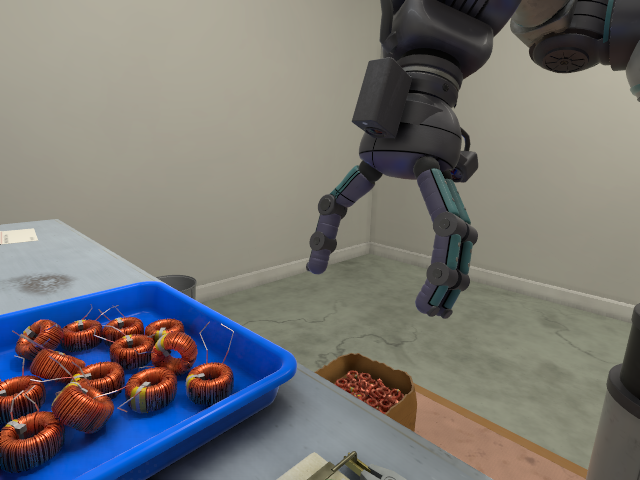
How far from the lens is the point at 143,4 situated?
1.72 metres

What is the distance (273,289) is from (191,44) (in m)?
1.41

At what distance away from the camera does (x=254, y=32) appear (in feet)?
7.00

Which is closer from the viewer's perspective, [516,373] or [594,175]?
[516,373]

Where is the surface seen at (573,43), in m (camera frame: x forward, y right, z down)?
(0.452, 0.295, -0.229)

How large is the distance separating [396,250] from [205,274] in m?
1.54

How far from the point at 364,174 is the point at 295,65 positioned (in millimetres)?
2397

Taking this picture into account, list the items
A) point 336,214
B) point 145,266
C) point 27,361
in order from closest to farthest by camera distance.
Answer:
point 336,214 → point 27,361 → point 145,266

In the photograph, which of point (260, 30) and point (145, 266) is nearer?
point (145, 266)

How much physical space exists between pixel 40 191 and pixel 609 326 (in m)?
2.78

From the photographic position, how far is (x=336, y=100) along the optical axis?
8.806 feet

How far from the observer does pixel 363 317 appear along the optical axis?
207.0 centimetres

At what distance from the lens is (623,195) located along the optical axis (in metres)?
2.04

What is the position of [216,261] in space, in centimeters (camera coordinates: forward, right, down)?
(224.0, -59.7, 12.4)

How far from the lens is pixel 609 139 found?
2.04m

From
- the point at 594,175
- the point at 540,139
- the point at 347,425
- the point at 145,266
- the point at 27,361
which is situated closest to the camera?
the point at 347,425

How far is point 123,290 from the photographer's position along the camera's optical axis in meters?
0.44

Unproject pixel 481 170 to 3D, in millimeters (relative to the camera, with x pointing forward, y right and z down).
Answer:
(2532, 1053, -453)

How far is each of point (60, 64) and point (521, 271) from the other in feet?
8.66

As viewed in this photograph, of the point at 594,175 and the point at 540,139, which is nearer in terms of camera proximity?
the point at 594,175

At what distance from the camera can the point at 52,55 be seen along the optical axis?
152.5 centimetres

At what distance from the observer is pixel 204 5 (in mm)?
1912

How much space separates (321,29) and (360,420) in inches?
103.63
